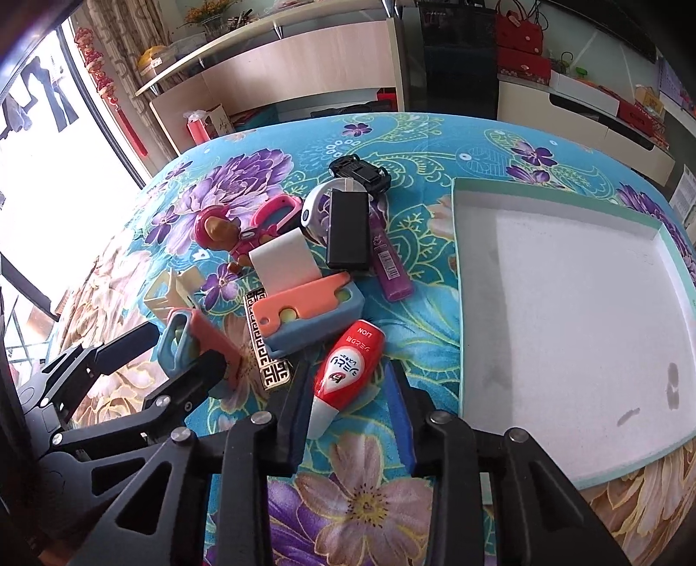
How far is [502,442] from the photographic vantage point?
0.212 ft

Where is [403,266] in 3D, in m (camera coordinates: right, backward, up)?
(0.041, -0.188, 0.024)

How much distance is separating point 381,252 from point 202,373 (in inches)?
5.72

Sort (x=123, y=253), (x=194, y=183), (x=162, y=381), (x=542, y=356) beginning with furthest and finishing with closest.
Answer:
(x=194, y=183) > (x=123, y=253) > (x=162, y=381) > (x=542, y=356)

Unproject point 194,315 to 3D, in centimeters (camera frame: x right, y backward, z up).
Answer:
(-8.1, -12.5, -0.8)

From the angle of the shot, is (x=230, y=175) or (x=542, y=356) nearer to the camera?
(x=542, y=356)

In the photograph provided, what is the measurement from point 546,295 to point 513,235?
6.2 centimetres

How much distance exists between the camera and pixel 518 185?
0.182m

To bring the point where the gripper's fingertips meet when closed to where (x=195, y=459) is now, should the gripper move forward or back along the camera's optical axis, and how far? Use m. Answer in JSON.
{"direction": "back", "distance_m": 0.072}

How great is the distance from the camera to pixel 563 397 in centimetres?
11.8

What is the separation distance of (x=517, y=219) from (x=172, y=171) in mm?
594

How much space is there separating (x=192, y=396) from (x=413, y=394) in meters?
0.096

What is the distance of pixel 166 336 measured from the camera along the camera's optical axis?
0.120 m

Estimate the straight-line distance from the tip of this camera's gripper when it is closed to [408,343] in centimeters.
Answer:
5.1

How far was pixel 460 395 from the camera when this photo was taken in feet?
0.371

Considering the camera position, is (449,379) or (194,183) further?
(194,183)

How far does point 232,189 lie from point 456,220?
0.277 metres

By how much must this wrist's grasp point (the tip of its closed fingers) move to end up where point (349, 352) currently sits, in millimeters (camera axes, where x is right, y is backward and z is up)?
(0, -18, 7)

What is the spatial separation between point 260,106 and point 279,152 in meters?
1.390

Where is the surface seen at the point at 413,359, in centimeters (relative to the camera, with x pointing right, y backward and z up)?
(4.0, -15.5, -3.6)

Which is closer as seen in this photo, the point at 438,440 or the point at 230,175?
the point at 438,440

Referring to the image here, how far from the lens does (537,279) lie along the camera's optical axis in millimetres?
163

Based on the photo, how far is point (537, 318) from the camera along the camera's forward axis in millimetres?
149

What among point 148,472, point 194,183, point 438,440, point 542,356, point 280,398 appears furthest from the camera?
point 194,183

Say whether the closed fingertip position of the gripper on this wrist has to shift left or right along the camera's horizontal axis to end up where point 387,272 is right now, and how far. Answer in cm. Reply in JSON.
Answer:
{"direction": "right", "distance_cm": 2.7}

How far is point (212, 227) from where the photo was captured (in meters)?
0.176

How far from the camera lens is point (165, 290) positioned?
176 mm
